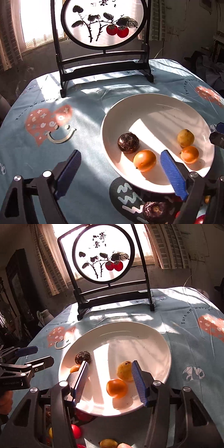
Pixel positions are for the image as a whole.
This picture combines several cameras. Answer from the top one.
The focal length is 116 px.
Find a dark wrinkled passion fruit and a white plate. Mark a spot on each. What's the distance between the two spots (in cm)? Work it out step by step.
Dark wrinkled passion fruit: pixel (128, 142), depth ≈ 21.1 cm
White plate: pixel (157, 105), depth ≈ 31.0 cm
Difference in the image plane ≈ 12.2 cm
Depth difference = 31.0 − 21.1 = 9.9 cm
Total distance = √(difference in the image plane² + depth difference²) = √(12.2² + 9.9²) = 15.7 cm
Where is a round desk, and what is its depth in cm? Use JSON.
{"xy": [86, 188], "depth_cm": 17.3}
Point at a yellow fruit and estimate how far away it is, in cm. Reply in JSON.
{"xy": [185, 138], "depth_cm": 20.5}
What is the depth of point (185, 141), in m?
0.204
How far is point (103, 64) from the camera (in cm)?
41.1
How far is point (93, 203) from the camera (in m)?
0.155
